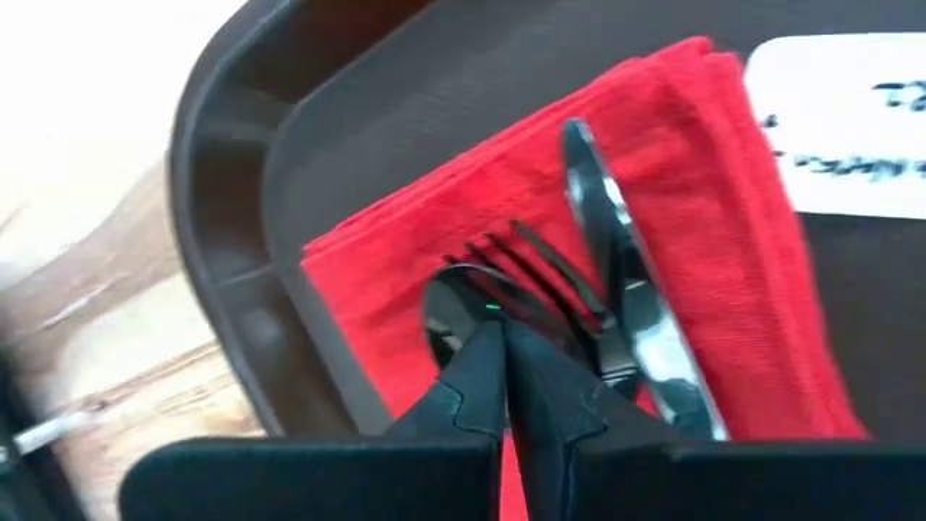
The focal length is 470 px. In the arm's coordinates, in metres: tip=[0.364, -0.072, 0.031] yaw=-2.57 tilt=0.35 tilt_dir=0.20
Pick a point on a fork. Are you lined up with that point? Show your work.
Fork: at (617, 352)
Where the gripper would land: (523, 324)
Offset right in the picture ~ 0.024 m
Offset up in the picture ~ -0.006 m
Picture right, in the arm's axes = (cos(yaw), sin(yaw)) = (cos(-2.57), sin(-2.57)) = (-0.841, -0.541)
Picture up, in the arm's axes = (-sin(yaw), cos(yaw)) = (0.541, -0.841)
Move = offset right * picture right + offset up * picture up = 0.024 * (-0.841, -0.541) + (-0.006) * (0.541, -0.841) = (-0.023, -0.008) m
Target = tip + move = (0.364, -0.072) + (-0.023, -0.008) = (0.341, -0.080) m
Distance to move = sqrt((-0.023)**2 + (-0.008)**2) = 0.024 m
Lined up (within 0.02 m)? 0.024 >= 0.02, so no
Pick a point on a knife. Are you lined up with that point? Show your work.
Knife: at (624, 295)
Where the gripper would land: (523, 324)
Offset right in the picture ~ 0.025 m
Offset up in the picture ~ 0.009 m
Picture right, in the arm's axes = (cos(yaw), sin(yaw)) = (cos(-2.57), sin(-2.57)) = (-0.841, -0.541)
Picture up, in the arm's axes = (-sin(yaw), cos(yaw)) = (0.541, -0.841)
Move = offset right * picture right + offset up * picture up = 0.025 * (-0.841, -0.541) + 0.009 * (0.541, -0.841) = (-0.016, -0.021) m
Target = tip + move = (0.364, -0.072) + (-0.016, -0.021) = (0.348, -0.093) m
Distance to move = sqrt((-0.016)**2 + (-0.021)**2) = 0.026 m
Lined up (within 0.02 m)? 0.026 >= 0.02, so no
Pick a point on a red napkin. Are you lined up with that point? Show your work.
Red napkin: at (696, 246)
Where the gripper would land: (523, 324)
Offset right in the picture ~ 0.039 m
Offset up in the picture ~ 0.022 m
Picture right, in the arm's axes = (cos(yaw), sin(yaw)) = (cos(-2.57), sin(-2.57)) = (-0.841, -0.541)
Picture up, in the arm's axes = (-sin(yaw), cos(yaw)) = (0.541, -0.841)
Move = offset right * picture right + offset up * picture up = 0.039 * (-0.841, -0.541) + 0.022 * (0.541, -0.841) = (-0.021, -0.040) m
Target = tip + move = (0.364, -0.072) + (-0.021, -0.040) = (0.343, -0.112) m
Distance to move = sqrt((-0.021)**2 + (-0.040)**2) = 0.045 m
Lined up (within 0.02 m)? 0.045 >= 0.02, so no
